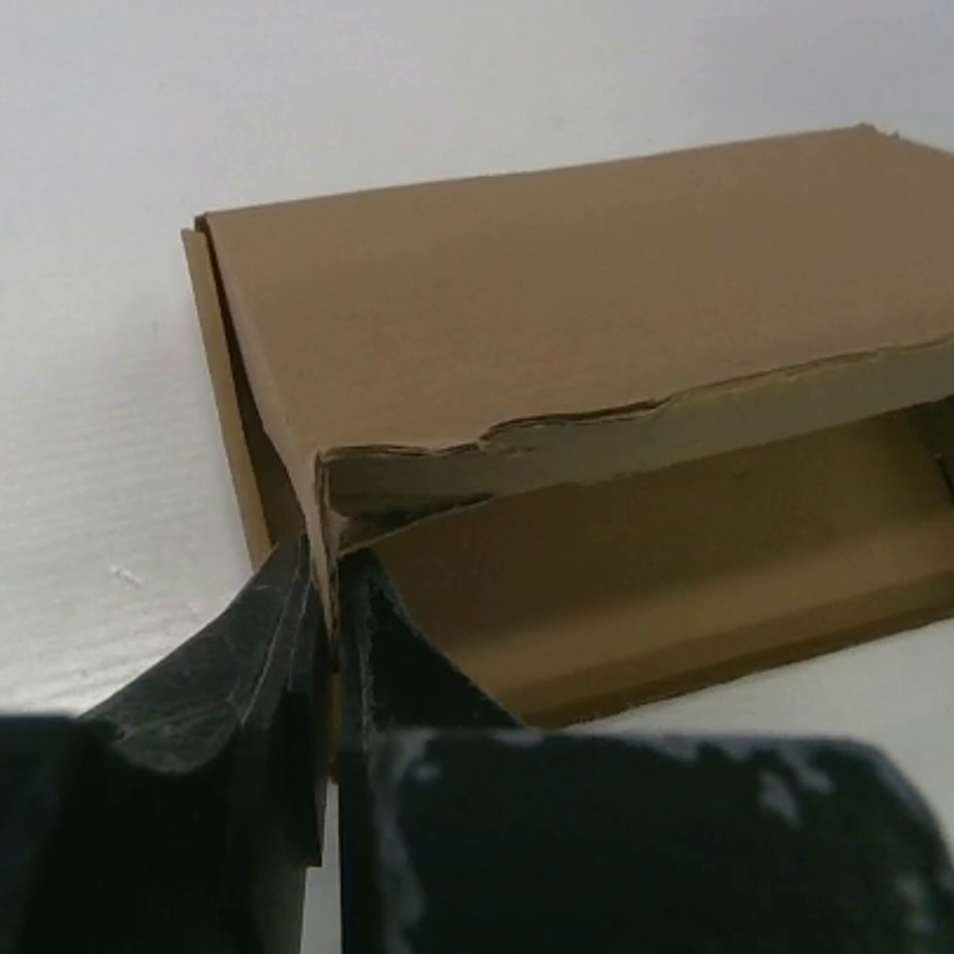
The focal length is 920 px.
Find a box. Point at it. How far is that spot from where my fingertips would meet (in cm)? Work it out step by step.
Where the fingertips would meet: pixel (339, 558), depth ≈ 15.0 cm
Box: pixel (673, 424), depth ≈ 14.2 cm
Forward = object depth − fingertip depth = 14.2 − 15.0 = -0.8 cm
Right of the fingertips ≈ 5.2 cm
Down from the fingertips ≈ -2.1 cm
Straight-line distance = √(forward² + right² + down²) = √((-0.8)² + 5.2² + (-2.1)²) = 5.7 cm
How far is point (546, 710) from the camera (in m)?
0.223
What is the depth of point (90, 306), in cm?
24.5
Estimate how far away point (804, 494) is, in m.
0.249
